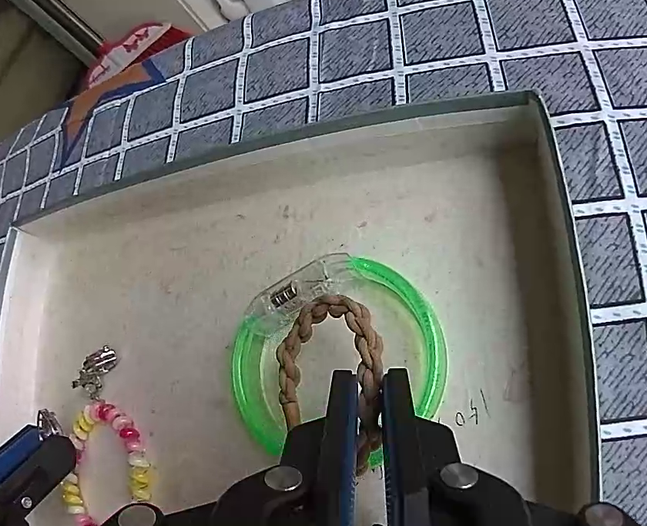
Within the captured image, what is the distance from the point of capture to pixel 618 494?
118 mm

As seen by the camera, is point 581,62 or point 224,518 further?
point 581,62

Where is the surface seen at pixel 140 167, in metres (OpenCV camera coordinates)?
(-0.106, -0.055, 0.256)

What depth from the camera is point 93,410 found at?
202mm

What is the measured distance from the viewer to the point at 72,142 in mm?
299

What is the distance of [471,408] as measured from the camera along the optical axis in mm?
145

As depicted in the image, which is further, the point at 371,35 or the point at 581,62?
the point at 371,35

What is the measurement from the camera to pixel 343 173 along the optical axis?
19.0 cm

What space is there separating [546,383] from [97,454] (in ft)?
0.670

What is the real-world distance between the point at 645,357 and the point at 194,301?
0.181m

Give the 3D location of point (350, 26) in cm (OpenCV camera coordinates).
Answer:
(1.2, -12.0, 22.0)

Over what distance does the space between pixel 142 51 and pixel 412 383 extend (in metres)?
1.110

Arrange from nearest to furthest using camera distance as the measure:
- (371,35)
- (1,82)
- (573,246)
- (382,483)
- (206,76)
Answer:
(573,246)
(382,483)
(371,35)
(206,76)
(1,82)

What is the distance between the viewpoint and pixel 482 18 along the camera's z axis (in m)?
0.191

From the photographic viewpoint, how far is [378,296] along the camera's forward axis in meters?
0.169

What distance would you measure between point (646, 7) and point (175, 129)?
9.98 inches

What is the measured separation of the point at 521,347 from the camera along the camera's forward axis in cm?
14.4

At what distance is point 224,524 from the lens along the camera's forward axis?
65mm

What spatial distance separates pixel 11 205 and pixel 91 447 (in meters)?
0.226

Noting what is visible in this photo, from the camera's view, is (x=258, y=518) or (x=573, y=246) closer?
(x=258, y=518)

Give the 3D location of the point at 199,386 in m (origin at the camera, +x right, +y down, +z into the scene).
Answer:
(-0.053, 0.052, 0.190)

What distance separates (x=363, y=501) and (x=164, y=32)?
1152 millimetres

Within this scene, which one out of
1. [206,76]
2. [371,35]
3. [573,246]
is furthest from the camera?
[206,76]
